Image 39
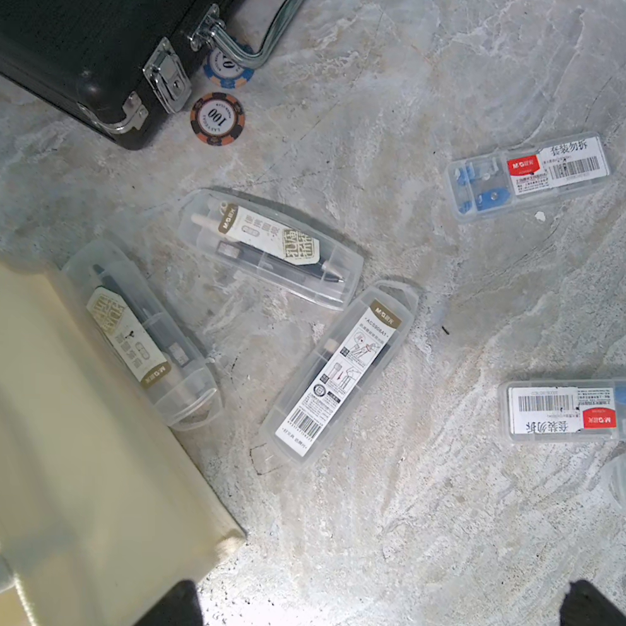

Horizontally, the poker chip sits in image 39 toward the left.
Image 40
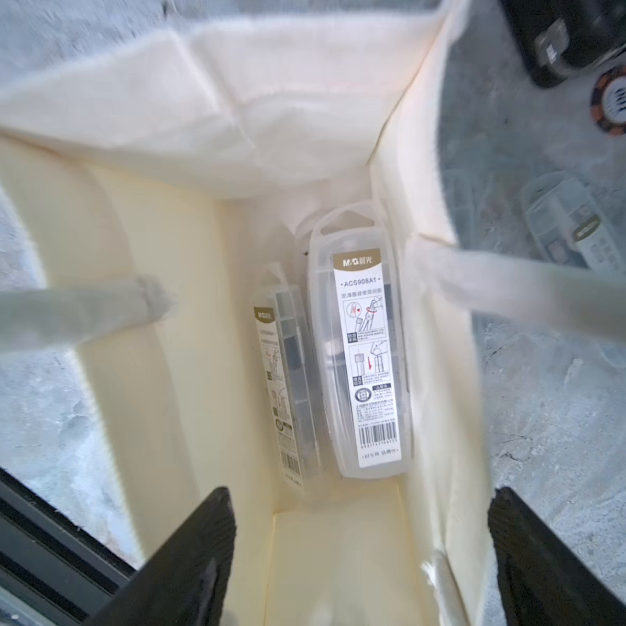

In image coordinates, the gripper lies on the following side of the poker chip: left.
